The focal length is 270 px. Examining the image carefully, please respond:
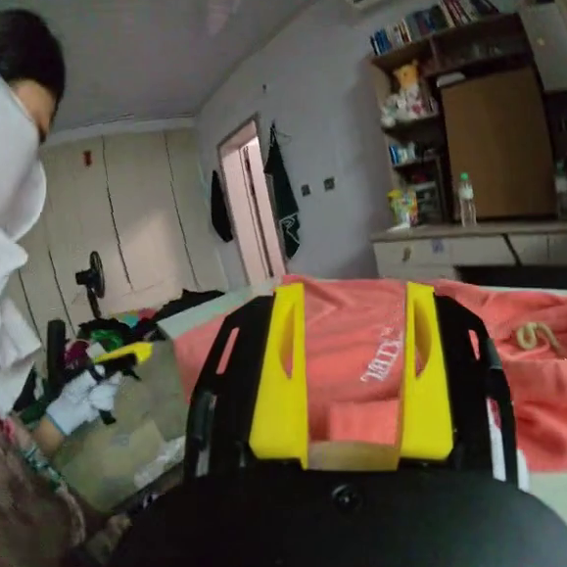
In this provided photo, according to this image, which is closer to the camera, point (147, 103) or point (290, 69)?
point (290, 69)

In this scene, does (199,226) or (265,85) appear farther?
(199,226)

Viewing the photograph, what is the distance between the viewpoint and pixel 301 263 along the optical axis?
2.875m

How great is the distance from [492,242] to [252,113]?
2759mm

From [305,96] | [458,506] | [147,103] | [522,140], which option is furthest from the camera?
[147,103]

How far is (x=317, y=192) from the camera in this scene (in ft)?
7.779

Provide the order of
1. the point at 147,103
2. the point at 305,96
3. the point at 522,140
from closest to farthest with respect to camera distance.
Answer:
the point at 522,140 < the point at 305,96 < the point at 147,103

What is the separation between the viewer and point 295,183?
255.7cm

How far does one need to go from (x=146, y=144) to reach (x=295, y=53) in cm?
239.7

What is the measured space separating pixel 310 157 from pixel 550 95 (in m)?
1.895

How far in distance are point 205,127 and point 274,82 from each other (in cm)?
163.0

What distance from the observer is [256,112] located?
2.660 m

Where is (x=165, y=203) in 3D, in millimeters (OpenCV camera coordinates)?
(-1657, -1071, 3648)

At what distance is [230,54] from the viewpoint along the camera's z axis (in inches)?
94.06

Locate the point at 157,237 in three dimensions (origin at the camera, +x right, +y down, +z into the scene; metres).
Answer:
(-1.743, -0.606, 3.640)

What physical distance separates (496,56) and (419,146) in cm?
72.3

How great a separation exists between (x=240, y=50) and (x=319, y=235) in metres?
2.184

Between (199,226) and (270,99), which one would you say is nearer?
(270,99)

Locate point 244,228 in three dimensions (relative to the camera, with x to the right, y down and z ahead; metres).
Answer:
(-0.535, -0.718, 3.676)

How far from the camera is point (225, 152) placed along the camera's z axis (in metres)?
3.397

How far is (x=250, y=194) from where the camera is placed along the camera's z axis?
362.8 cm

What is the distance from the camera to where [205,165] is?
3.829 meters

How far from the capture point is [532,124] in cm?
77.2
